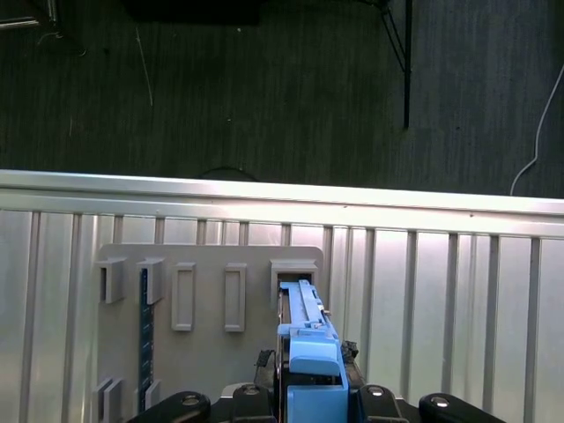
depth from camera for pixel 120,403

314 millimetres

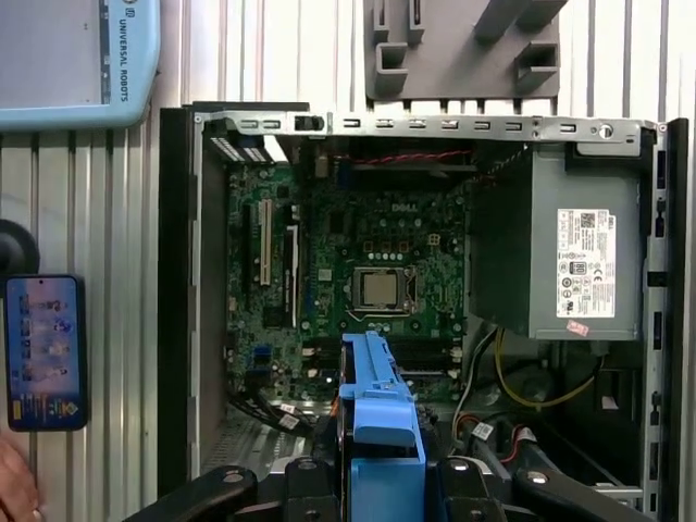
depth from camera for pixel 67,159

458 millimetres

